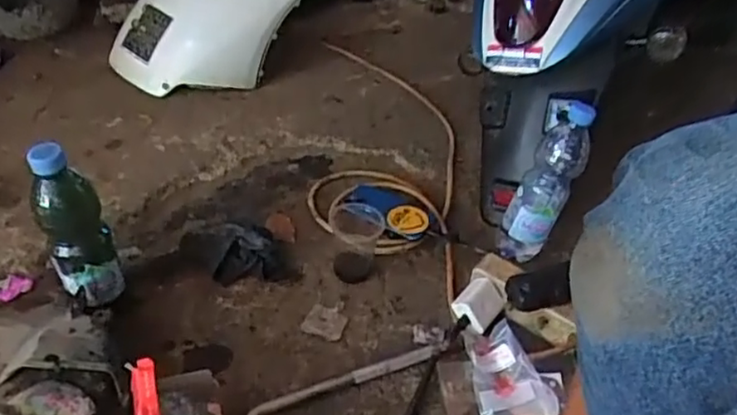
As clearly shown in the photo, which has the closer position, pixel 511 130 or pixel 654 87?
pixel 511 130

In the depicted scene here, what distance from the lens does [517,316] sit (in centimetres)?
81.1

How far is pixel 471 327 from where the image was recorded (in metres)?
0.788

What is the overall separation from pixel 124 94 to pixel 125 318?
1.648 feet

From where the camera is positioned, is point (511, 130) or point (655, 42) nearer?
point (655, 42)

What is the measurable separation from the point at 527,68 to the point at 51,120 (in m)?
0.759

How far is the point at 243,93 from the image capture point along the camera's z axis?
1.140 m

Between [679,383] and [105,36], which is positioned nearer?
[679,383]

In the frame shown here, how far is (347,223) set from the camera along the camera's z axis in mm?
862

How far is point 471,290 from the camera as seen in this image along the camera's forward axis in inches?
31.75

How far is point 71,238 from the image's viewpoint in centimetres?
68.7

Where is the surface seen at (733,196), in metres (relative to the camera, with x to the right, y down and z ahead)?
(0.129, -0.004, 0.229)

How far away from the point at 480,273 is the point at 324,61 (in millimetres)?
655

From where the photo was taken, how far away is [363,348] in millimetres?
791

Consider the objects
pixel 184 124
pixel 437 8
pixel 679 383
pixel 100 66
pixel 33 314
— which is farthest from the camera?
pixel 437 8

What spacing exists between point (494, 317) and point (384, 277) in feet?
0.508

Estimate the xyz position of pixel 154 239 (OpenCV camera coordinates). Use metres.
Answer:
(-0.295, 0.044, 0.890)

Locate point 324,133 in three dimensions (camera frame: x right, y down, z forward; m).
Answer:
(-0.075, -0.127, 1.105)

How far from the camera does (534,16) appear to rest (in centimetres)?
91.4

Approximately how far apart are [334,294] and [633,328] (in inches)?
24.38

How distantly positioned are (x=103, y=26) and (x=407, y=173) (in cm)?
72.9

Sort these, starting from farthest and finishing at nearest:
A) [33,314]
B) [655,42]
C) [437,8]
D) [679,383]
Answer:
[437,8], [655,42], [33,314], [679,383]

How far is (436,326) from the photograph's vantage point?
805 millimetres
